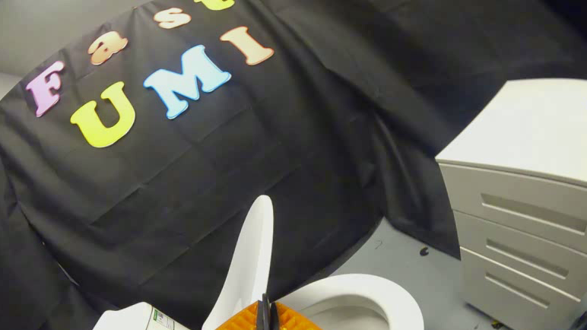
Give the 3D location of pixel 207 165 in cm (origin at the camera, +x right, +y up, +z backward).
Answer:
(-38.7, 0.5, -107.8)

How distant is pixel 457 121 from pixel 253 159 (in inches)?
35.49

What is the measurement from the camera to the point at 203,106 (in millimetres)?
1099

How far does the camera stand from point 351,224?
1.311 meters

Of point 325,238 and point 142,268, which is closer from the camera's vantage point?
point 142,268

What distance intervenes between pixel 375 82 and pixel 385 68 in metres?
0.091

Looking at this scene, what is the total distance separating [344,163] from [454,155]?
0.948 meters

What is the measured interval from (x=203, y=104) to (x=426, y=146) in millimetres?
1019

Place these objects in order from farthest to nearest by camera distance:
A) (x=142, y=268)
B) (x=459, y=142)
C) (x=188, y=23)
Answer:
1. (x=188, y=23)
2. (x=142, y=268)
3. (x=459, y=142)

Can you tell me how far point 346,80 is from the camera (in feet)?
3.634

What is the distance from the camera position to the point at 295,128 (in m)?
1.231

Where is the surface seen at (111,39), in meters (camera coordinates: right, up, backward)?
(-0.993, 0.896, -0.963)

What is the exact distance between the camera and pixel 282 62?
123.9 centimetres

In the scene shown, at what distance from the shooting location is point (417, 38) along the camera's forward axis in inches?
28.14

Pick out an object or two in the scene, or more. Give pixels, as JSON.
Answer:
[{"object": "white drawer cabinet", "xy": [538, 235]}, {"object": "open bowl", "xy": [352, 325]}, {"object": "seat ring", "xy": [394, 298]}]

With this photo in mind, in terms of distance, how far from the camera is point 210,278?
1.010 metres

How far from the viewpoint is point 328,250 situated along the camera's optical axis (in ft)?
4.066

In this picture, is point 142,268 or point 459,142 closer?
point 459,142
